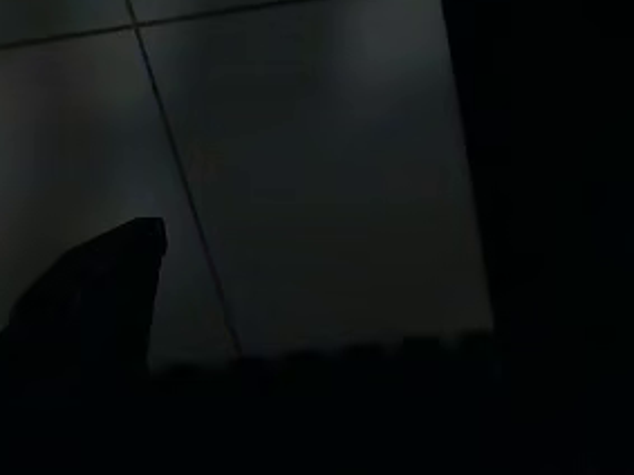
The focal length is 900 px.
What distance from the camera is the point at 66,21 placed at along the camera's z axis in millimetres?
621

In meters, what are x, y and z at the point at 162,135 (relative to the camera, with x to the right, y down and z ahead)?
(-0.115, -0.077, 0.675)

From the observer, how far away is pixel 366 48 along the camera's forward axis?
61.7 cm

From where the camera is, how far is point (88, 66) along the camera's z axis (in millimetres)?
646

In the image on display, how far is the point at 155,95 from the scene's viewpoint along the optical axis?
2.153ft

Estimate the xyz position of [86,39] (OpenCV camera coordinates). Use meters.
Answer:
(-0.162, -0.140, 0.632)

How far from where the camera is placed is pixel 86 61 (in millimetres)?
643

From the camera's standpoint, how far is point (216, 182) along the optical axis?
0.701m

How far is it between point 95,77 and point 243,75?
0.107 meters

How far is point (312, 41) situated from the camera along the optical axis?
62.2 centimetres

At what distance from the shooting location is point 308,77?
0.639 meters

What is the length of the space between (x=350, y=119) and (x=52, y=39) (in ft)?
0.715

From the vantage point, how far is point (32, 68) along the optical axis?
25.52 inches

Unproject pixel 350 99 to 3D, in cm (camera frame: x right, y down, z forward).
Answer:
(2.5, -10.0, 64.6)
